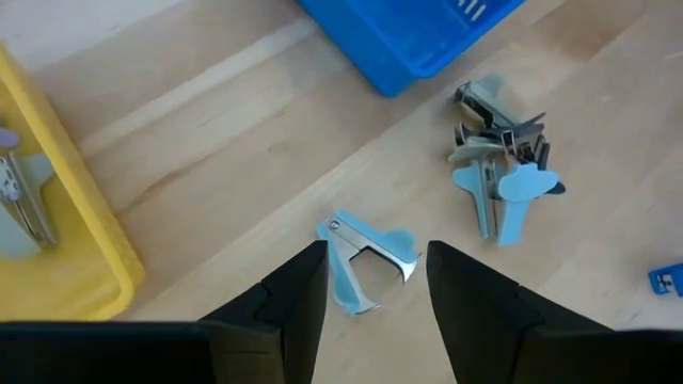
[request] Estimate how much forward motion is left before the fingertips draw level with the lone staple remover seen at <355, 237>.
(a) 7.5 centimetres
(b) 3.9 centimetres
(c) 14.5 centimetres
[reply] a
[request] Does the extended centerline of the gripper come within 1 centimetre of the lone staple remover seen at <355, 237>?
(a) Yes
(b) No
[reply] b
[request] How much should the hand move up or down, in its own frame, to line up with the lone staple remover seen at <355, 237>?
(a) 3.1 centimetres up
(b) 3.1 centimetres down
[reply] b
